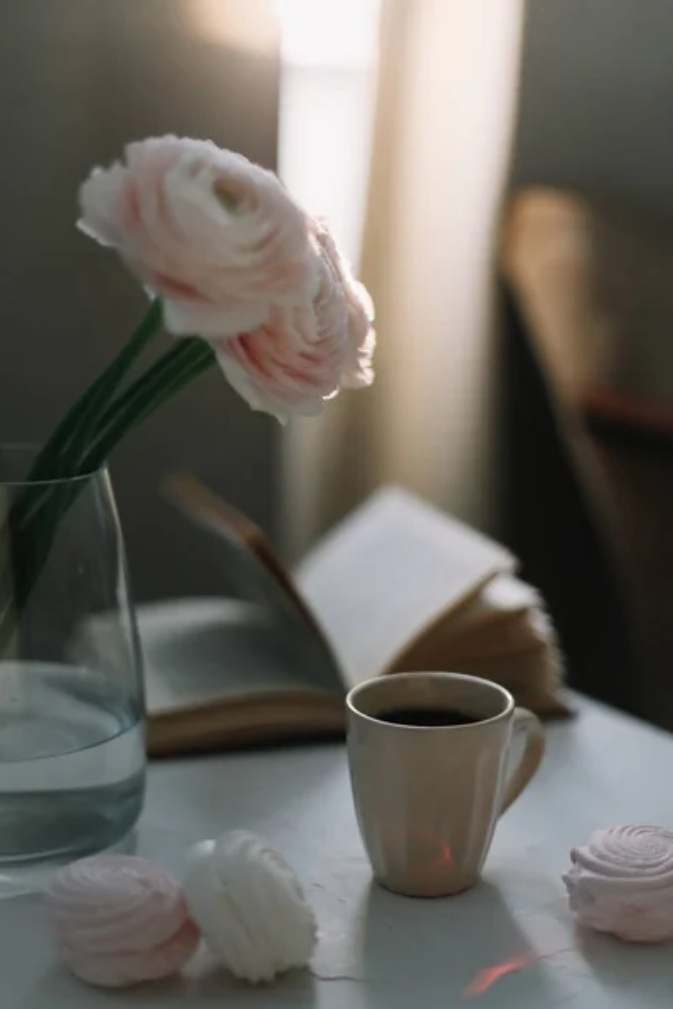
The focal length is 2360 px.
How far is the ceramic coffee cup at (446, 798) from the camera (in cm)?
88.8
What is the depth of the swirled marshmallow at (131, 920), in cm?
82.7
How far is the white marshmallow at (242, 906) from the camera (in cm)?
82.6
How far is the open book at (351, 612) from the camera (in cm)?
112.0
